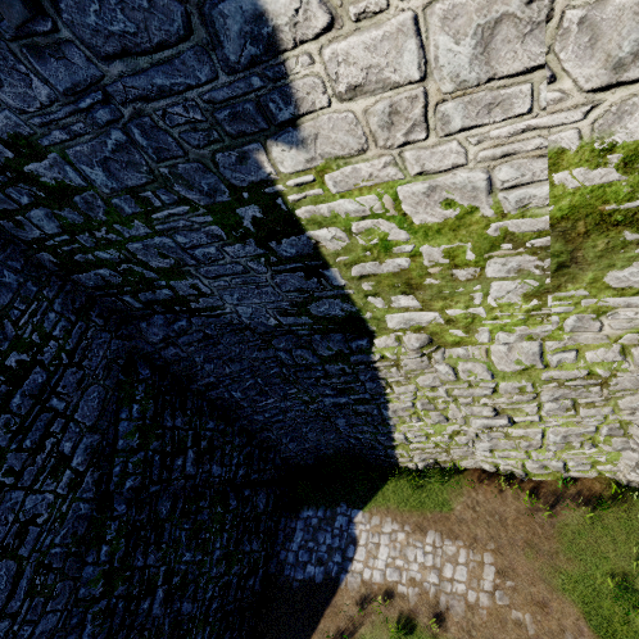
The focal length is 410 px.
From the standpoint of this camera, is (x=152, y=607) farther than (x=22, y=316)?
Yes

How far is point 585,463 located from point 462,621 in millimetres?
4829

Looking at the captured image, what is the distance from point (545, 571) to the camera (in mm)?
8972

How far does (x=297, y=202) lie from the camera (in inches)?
224

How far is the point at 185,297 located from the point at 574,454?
9.49 metres

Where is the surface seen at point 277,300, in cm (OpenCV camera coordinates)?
(-76, -34, 799)

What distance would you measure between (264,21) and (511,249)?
3.88m

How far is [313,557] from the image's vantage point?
11.7m

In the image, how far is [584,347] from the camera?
22.6 feet

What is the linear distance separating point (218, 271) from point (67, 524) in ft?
20.5

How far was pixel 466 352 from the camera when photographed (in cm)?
784

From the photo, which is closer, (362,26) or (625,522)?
(362,26)

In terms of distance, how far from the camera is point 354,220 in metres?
5.72

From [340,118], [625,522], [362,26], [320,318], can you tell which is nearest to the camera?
[362,26]

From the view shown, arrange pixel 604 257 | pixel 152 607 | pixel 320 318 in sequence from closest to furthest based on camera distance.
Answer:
pixel 604 257 → pixel 320 318 → pixel 152 607

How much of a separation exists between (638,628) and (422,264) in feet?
30.0

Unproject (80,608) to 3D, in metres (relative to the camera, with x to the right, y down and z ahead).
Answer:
(-4.95, 6.06, 8.68)

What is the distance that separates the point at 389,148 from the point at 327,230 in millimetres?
1633

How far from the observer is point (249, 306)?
8401 millimetres

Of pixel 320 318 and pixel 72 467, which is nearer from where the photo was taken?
pixel 320 318

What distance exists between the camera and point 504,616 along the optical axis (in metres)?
8.93

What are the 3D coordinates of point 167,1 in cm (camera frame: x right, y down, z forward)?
(-135, -287, 402)

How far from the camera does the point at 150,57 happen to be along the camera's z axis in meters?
4.51
